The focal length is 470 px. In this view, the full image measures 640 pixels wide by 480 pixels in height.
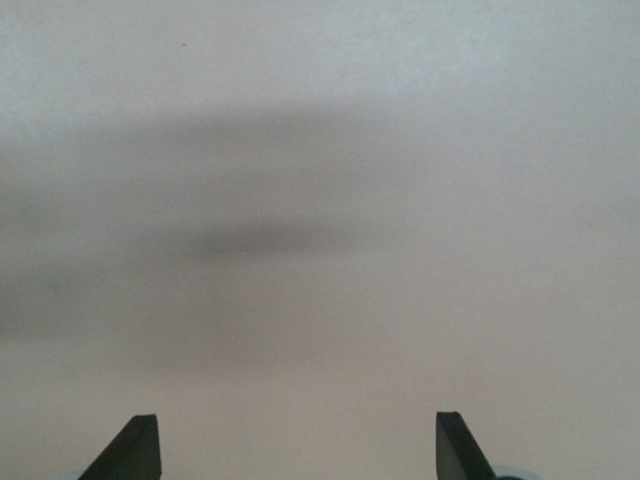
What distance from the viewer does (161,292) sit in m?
0.541

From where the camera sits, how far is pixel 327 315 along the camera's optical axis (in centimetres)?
53.8

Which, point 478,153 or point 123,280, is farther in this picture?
point 123,280

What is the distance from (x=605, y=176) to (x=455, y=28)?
8.36 inches

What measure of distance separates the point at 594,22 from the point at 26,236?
2.035 ft

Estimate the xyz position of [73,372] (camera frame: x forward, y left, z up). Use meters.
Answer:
(0.583, 0.308, -0.166)

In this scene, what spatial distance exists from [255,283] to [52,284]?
9.36 inches

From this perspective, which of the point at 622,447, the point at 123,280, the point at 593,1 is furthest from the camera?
the point at 622,447

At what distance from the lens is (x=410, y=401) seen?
570 mm

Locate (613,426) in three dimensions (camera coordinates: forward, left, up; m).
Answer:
(0.564, -0.364, -0.231)

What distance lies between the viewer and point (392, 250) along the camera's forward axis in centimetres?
50.6

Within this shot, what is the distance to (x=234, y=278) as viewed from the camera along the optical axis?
0.529m

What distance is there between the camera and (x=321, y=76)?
0.453m

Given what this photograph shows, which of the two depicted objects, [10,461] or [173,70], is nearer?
[173,70]

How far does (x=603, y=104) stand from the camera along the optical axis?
1.458 ft

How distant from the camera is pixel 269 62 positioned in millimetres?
451

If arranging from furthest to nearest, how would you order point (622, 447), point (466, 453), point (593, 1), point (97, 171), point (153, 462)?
point (622, 447) → point (97, 171) → point (593, 1) → point (153, 462) → point (466, 453)

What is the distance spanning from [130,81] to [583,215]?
0.479 metres

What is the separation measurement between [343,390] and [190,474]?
24.9cm

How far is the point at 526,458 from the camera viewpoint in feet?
1.930

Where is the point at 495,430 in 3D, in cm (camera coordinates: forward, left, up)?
(57.6, -22.0, -24.0)

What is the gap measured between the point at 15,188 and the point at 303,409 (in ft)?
1.361

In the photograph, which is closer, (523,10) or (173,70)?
(523,10)
